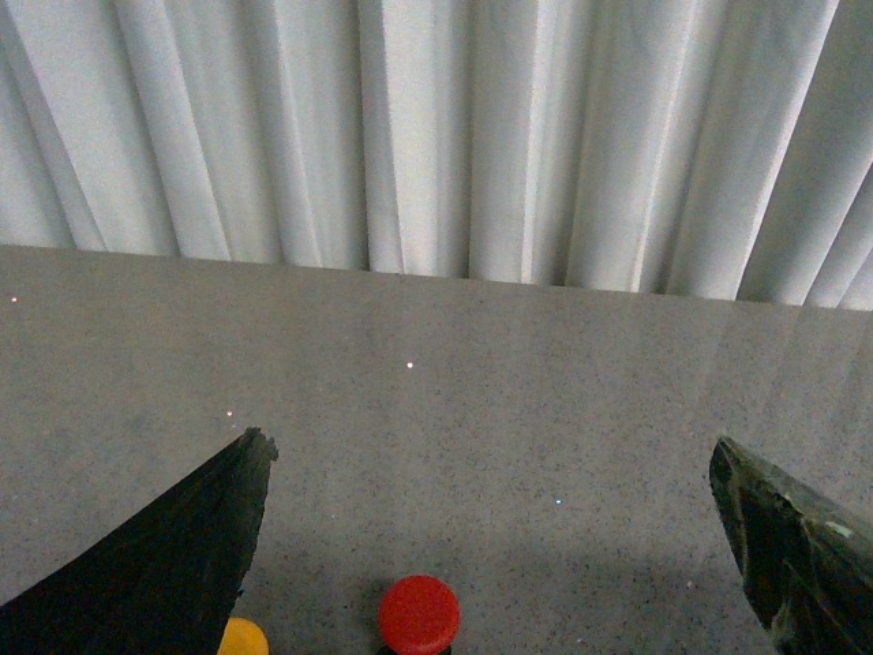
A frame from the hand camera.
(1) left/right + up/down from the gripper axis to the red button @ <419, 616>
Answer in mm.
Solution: It's 16 mm to the left and 159 mm down in the gripper's frame.
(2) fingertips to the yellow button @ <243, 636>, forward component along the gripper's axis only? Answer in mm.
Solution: The yellow button @ <243, 636>: 60 mm.
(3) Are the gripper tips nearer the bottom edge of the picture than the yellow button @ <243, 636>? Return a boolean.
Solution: False.
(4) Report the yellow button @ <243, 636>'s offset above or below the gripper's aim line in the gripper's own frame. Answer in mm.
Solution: It's 160 mm down.
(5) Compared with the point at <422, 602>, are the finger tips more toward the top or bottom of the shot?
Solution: The finger tips are closer to the top edge than the point at <422, 602>.
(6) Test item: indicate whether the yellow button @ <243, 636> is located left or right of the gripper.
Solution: The yellow button @ <243, 636>? left.
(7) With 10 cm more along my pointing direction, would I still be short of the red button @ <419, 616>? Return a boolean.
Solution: False
